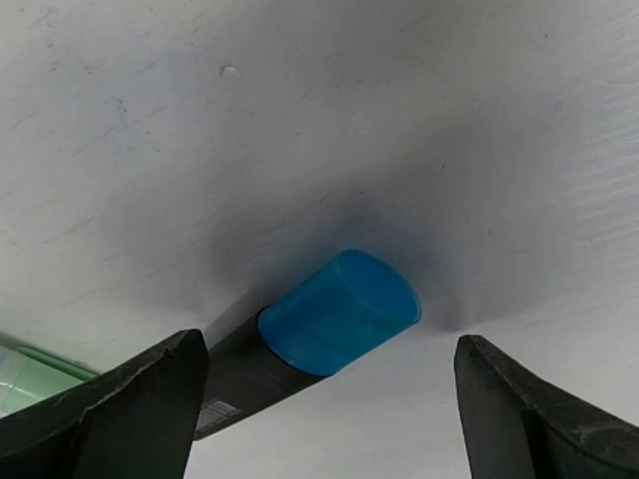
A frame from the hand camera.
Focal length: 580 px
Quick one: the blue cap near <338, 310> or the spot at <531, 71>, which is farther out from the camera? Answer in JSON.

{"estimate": "blue cap near <338, 310>"}

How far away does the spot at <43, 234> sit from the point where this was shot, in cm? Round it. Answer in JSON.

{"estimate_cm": 15}

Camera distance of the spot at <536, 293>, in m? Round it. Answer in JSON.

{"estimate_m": 0.14}

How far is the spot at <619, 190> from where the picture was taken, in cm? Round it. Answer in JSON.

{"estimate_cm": 12}

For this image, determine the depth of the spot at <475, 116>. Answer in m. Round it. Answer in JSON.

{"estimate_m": 0.11}

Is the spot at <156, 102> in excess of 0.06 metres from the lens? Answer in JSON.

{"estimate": true}

